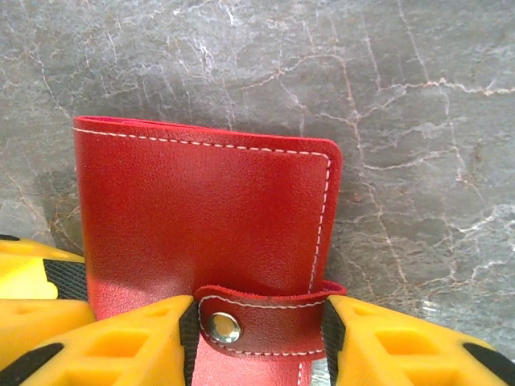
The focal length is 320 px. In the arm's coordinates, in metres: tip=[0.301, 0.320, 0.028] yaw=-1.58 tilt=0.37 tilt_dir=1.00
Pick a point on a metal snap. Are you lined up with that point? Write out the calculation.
Metal snap: at (224, 327)
Where the gripper would land: (262, 308)
Error right in the picture ≈ -0.007 m
Error up in the picture ≈ 0.000 m
Picture right, in the arm's axes = (cos(yaw), sin(yaw)) = (cos(-1.58), sin(-1.58)) = (-0.009, -1.000)
Picture up, in the arm's axes = (-sin(yaw), cos(yaw)) = (1.000, -0.009)
Move = error right · picture right + error up · picture up = -0.007 · (-0.009, -1.000) + 0.000 · (1.000, -0.009) = (0.000, 0.007) m
Goal = tip + move = (0.301, 0.320) + (0.000, 0.007) = (0.301, 0.327) m
Distance to move = √(0.000² + 0.007²) = 0.007 m
Lined up (within 0.02 m)? 0.007 < 0.02, so yes
